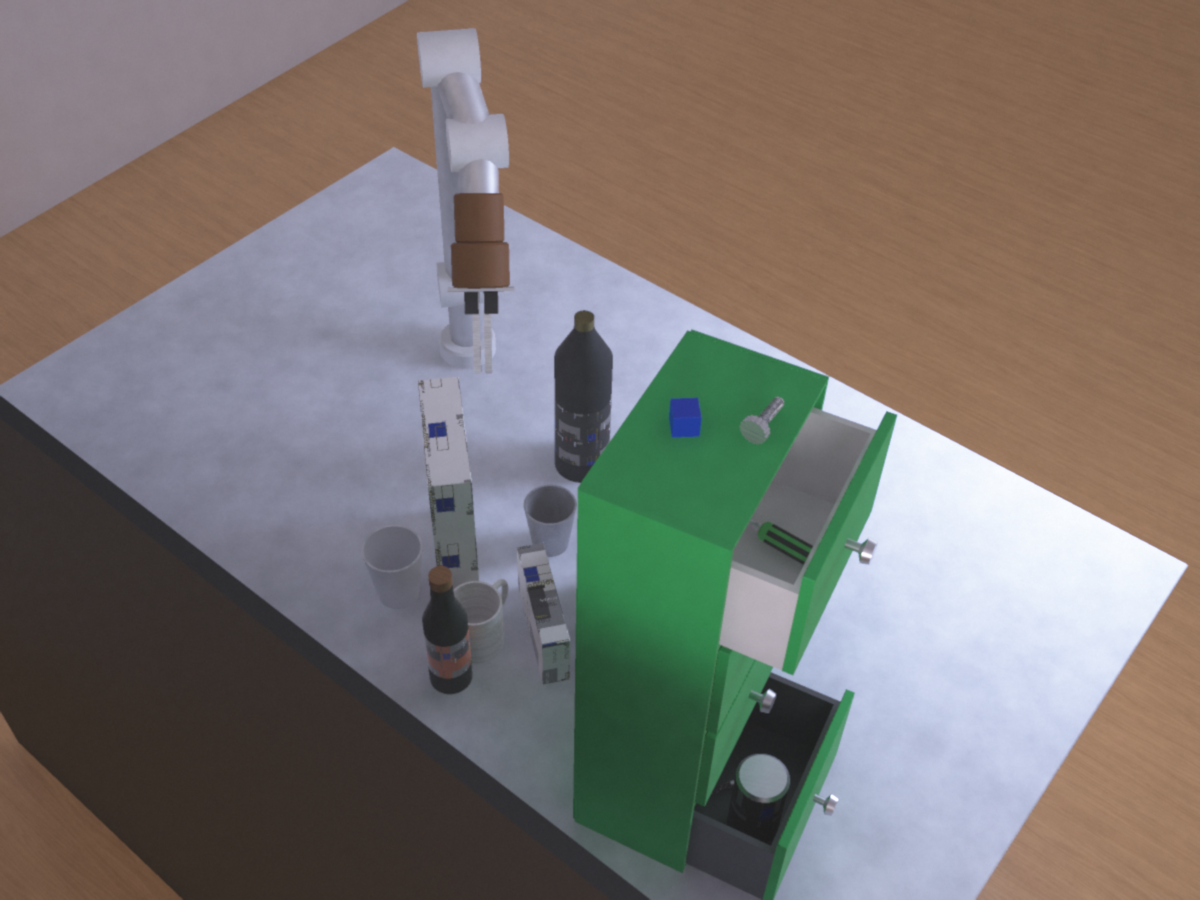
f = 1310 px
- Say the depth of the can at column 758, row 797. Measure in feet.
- 5.1 feet.
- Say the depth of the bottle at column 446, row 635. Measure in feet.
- 5.6 feet.
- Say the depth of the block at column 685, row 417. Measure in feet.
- 4.1 feet.
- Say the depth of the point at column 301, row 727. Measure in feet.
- 4.3 feet.
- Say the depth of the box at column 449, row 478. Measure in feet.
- 5.6 feet.
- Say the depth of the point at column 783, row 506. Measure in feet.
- 4.6 feet.
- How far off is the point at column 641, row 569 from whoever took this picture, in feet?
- 4.1 feet.
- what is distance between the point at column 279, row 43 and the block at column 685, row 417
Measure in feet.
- 11.8 feet.
